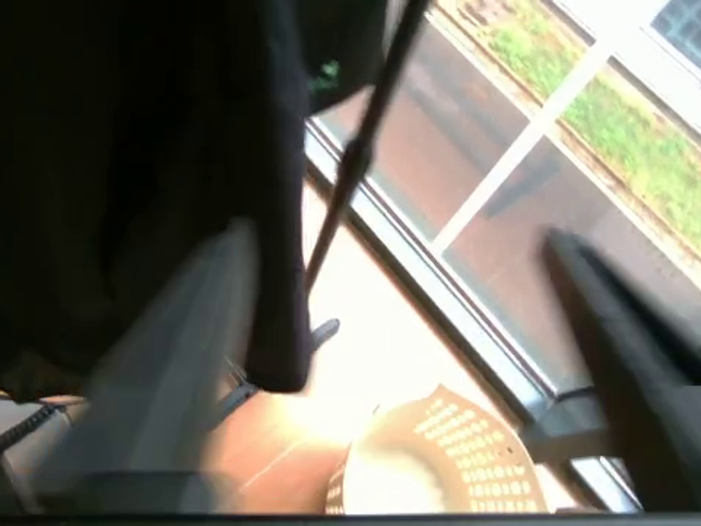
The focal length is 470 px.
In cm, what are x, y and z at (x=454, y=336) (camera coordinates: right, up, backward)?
(28.9, -20.3, -128.6)

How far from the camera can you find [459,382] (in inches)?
49.15

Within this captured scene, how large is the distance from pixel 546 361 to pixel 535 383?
67 mm

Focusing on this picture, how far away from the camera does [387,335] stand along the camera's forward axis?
4.119ft

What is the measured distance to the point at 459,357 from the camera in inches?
50.21

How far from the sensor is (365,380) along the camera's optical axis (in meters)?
1.194

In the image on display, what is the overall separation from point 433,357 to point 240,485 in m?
0.569

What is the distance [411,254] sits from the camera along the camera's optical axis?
1343mm

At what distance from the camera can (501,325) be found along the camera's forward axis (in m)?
1.293

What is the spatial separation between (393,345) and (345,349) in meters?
0.132

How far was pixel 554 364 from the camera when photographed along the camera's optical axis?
4.088ft

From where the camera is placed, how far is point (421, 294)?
1307mm

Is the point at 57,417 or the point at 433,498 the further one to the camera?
the point at 433,498

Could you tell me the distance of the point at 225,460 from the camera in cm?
104.1

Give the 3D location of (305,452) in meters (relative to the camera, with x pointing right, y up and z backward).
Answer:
(-0.101, -0.439, -1.091)

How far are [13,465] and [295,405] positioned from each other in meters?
0.562

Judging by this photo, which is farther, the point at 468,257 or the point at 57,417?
the point at 468,257

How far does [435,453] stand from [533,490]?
0.853 ft

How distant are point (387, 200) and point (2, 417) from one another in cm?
101.3

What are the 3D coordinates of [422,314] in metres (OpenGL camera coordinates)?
(0.203, -0.144, -1.301)
